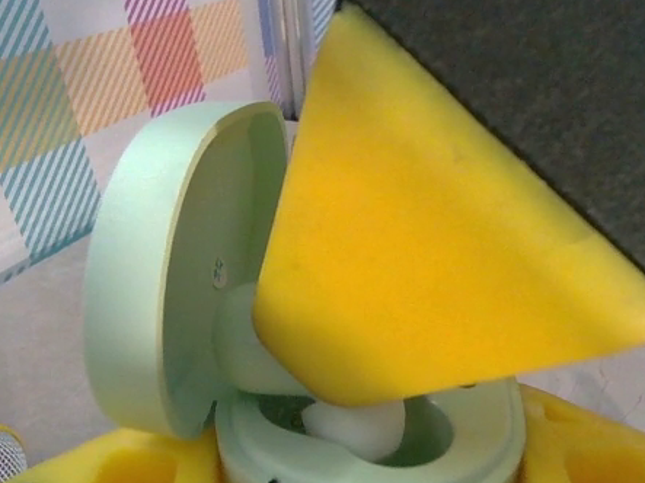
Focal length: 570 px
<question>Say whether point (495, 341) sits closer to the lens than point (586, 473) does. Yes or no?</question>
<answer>Yes</answer>
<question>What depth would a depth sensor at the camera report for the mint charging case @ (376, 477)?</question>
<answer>0.059 metres</answer>
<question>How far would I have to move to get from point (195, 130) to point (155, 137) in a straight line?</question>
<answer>0.005 metres</answer>
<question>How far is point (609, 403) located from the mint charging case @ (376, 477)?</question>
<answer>0.329 metres</answer>
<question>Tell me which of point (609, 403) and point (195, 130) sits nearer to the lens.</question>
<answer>Point (195, 130)</answer>
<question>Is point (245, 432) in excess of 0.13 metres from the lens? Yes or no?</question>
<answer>No</answer>
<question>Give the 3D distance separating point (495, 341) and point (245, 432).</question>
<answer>0.035 metres</answer>
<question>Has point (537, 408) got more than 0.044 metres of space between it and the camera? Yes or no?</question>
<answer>Yes</answer>
